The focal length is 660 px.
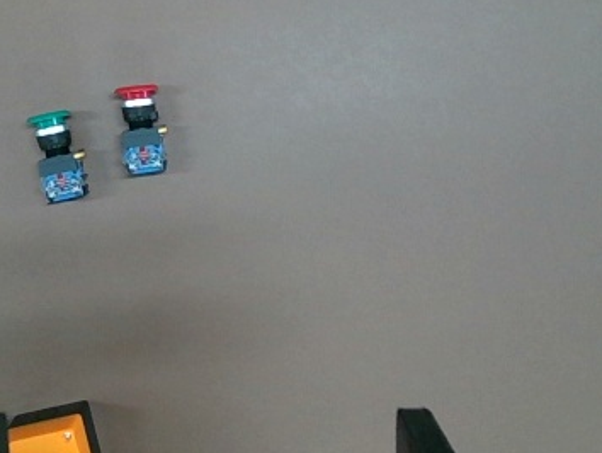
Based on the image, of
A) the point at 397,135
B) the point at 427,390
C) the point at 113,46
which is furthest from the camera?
the point at 427,390

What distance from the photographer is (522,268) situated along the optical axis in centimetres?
64.1

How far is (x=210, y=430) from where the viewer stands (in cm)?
63.6

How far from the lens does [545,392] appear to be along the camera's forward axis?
26.06 inches

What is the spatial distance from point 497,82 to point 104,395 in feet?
1.538

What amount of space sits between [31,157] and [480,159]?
1.356 feet

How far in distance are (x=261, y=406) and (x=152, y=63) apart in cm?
33.6

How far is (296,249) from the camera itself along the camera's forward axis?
61.8 cm

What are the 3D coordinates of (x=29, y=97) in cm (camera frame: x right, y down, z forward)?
(-24.6, -11.6, 57.2)

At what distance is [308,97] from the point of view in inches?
23.53

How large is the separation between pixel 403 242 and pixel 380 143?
9.5 cm

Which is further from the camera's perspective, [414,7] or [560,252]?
[560,252]

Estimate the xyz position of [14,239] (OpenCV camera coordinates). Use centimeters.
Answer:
(-26.5, 1.2, 59.0)

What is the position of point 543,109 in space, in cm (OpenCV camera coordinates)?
(22.3, -10.9, 62.1)

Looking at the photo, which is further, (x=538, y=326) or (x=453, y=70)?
(x=538, y=326)

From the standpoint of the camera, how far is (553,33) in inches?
24.05

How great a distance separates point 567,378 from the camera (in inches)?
26.06

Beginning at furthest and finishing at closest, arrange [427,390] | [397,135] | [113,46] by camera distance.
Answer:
[427,390]
[397,135]
[113,46]

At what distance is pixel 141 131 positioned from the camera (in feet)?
1.836

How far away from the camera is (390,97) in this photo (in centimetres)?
60.5

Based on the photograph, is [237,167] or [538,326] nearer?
[237,167]

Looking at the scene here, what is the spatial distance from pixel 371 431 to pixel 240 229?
0.233 meters

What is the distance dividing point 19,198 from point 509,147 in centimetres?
45.5
